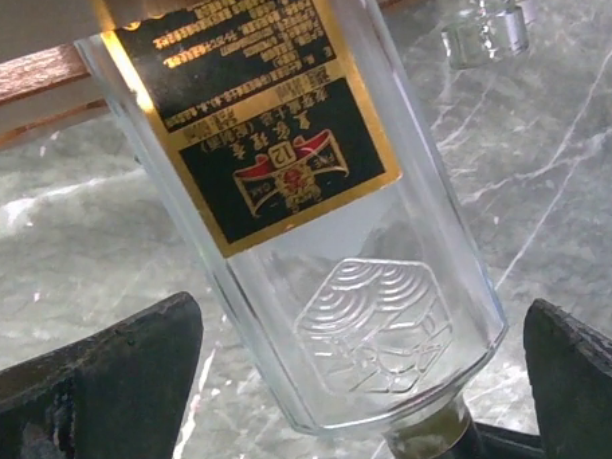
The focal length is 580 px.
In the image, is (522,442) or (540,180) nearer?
(522,442)

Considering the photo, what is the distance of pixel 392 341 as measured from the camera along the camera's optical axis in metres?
0.141

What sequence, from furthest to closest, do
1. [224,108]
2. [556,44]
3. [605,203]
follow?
[605,203] → [556,44] → [224,108]

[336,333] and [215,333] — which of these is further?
[215,333]

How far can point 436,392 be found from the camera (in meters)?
0.145

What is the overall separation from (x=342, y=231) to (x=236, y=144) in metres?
0.031

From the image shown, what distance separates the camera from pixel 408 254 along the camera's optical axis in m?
0.138

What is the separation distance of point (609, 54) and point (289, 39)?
38.3 cm

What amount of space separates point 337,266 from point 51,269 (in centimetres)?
21.2

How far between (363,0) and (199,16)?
3.5 centimetres

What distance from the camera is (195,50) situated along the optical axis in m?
0.120

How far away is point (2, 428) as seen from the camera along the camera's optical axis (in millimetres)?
78

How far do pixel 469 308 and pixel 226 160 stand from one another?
0.230 feet

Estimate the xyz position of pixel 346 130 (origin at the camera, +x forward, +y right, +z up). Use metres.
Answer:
(0.128, 0.009, 0.022)

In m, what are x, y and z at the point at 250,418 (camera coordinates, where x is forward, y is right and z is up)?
(0.346, -0.032, -0.111)

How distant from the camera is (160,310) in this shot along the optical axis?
0.135 meters

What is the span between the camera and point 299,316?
14.0 centimetres

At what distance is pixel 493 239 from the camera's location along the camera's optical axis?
1.288 feet

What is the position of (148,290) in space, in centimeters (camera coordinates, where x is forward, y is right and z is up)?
(31.9, -8.2, -3.3)

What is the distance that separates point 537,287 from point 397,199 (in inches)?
12.49

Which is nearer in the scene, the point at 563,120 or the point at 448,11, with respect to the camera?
the point at 448,11

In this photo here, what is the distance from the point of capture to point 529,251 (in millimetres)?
405

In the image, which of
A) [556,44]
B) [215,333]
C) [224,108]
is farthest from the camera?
[556,44]
